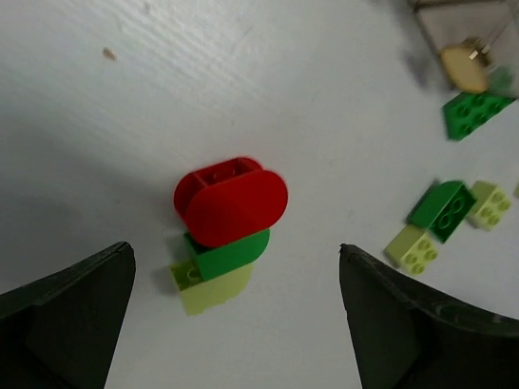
(1) For the pale yellow-green brick @ column 411, row 251 to switch to the other side of the gripper, must it move left or right in the camera's view?
Solution: left
(2) Would someone who claims the pale yellow-green brick @ column 411, row 251 lies right of the image centre be mistaken?
Solution: no
